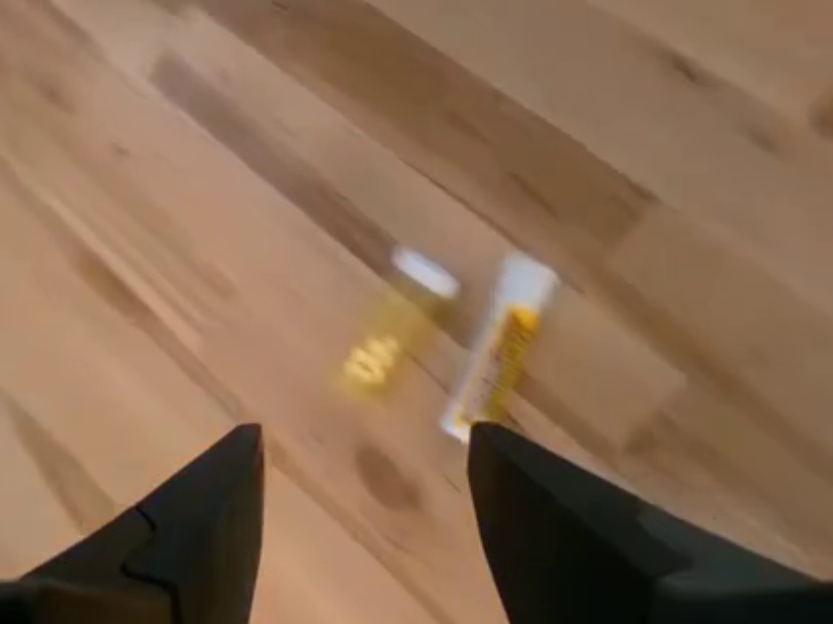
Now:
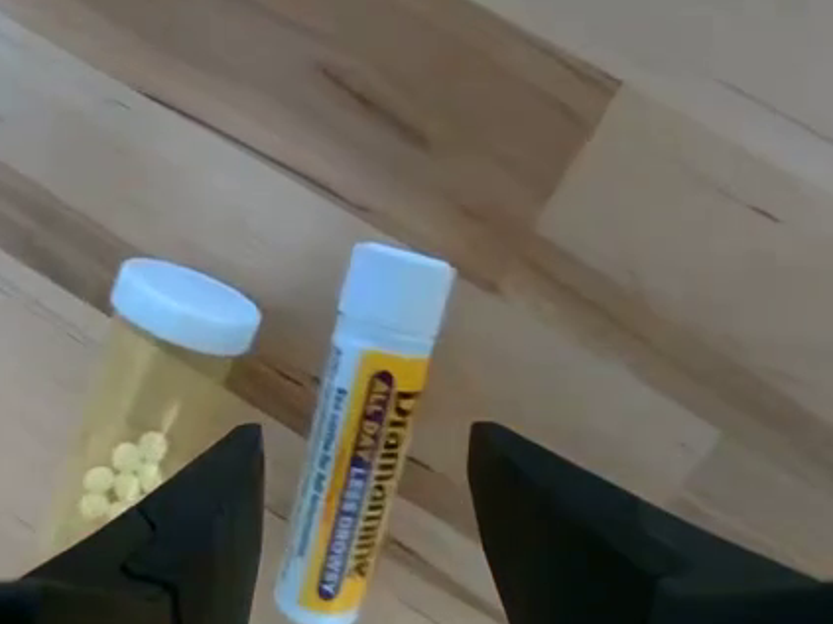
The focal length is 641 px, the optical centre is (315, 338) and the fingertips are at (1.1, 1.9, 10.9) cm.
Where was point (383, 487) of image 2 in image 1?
[505, 373]
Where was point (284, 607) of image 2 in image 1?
[444, 425]
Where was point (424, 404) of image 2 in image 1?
[534, 339]
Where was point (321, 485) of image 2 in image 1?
[474, 366]
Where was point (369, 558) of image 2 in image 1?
[492, 408]
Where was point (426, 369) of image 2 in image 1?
[539, 322]
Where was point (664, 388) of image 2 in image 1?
[662, 352]
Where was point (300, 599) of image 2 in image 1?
[454, 421]
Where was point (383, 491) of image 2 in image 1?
[505, 375]
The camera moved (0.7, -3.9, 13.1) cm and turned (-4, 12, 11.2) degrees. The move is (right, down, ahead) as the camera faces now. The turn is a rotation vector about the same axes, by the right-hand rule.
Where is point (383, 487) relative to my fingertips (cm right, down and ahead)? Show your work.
In image 1: (505, 373)
Lens distortion: small
Without the rotation = (505, 373) rotated by (4, -12, -11.2) degrees = (365, 305)
Parallax in y = 305 − 487 = -182 px
Pixels from centre = 305 − 338 = -33 px
Depth = (focal length × move down − pixels from centre × move ahead) / parallax = (641 × (-3.9) − (-33) × 13.1) / (-182) = (-2499.9 − (-432.3)) / (-182) = -2067.6 / (-182) = 11.4 cm
Right of the camera = (x − centre x) × depth / focal length = (383 − 315) × 11.4 / 641 = 1.2 cm
Down from the camera = (y − centre y) × depth / focal length = (487 − 338) × 11.4 / 641 = 2.6 cm
From the fingertips = (right, down, depth) − fingertips = (1.2, 2.6, 11.4) − (1.1, 1.9, 10.9) = (0.1, 0.7, 0.5) cm
Is that point where the fingertips would close? yes
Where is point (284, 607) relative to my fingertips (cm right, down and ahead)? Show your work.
In image 1: (444, 425)
Lens distortion: small
Without the rotation = (444, 425) rotated by (4, -12, -11.2) degrees = (318, 366)
Parallax in y = 366 − 607 = -241 px
Pixels from centre = 366 − 338 = 28 px
Depth = (focal length × move down − pixels from centre × move ahead) / parallax = (641 × (-3.9) − 28 × 13.1) / (-241) = (-2499.9 − 366.8) / (-241) = -2866.7 / (-241) = 11.9 cm
Right of the camera = (x − centre x) × depth / focal length = (284 − 315) × 11.9 / 641 = -0.6 cm
Down from the camera = (y − centre y) × depth / focal length = (607 − 338) × 11.9 / 641 = 5.0 cm
From the fingertips = (right, down, depth) − fingertips = (-0.6, 5.0, 11.9) − (1.1, 1.9, 10.9) = (-1.7, 3.1, 1.0) cm
Is that point where the fingertips would close? no
